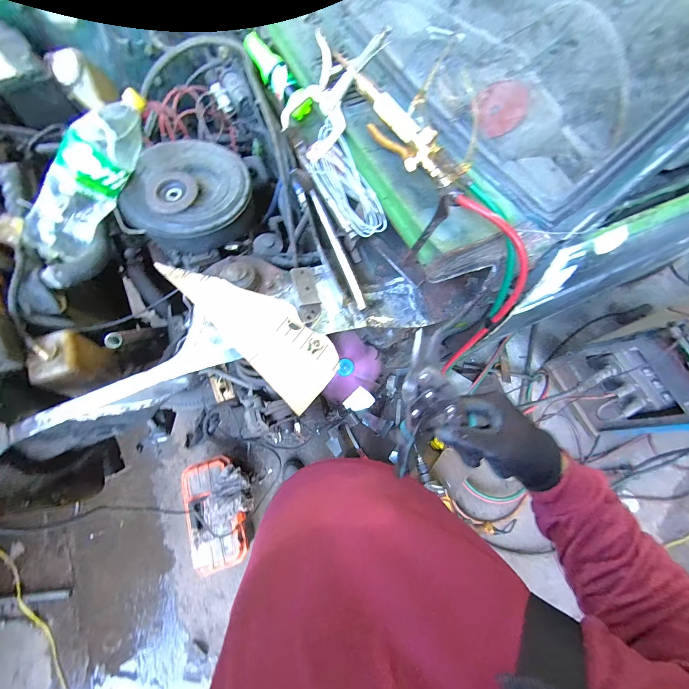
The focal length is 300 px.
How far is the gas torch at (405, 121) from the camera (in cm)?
52.6
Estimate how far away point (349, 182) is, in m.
0.529
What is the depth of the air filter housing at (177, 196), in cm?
61.4
